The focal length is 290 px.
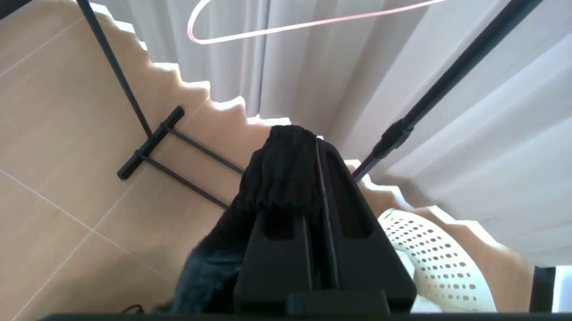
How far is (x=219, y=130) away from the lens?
1350 mm

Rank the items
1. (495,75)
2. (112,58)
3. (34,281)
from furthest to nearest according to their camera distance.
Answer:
(34,281) > (112,58) > (495,75)

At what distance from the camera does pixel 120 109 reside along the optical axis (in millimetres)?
1334

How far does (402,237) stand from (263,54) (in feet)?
2.75

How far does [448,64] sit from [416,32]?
0.491ft

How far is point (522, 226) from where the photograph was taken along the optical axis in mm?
1086

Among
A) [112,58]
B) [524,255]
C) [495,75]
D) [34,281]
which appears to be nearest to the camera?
[495,75]

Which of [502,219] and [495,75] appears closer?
[495,75]

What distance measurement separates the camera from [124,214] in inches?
45.10

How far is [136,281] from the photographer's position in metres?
1.05

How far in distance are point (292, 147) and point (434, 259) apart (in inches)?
45.25

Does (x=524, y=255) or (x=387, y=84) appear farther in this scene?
(x=524, y=255)

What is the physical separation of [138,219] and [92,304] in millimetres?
319

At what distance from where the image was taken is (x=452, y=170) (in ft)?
3.38

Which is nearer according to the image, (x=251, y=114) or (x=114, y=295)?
(x=114, y=295)

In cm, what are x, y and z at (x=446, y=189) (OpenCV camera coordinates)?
(62.6, 11.4, 112.4)

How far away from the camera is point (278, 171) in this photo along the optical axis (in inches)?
3.70

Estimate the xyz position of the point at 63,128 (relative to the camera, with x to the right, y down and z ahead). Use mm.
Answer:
(-972, -137, 1253)

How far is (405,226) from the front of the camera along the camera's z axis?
102.1 centimetres

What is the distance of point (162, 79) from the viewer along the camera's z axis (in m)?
1.42

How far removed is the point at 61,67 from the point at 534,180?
1967 millimetres

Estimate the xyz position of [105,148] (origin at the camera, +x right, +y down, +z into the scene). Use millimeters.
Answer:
(-777, -51, 1246)

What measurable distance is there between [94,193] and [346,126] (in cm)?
104.1
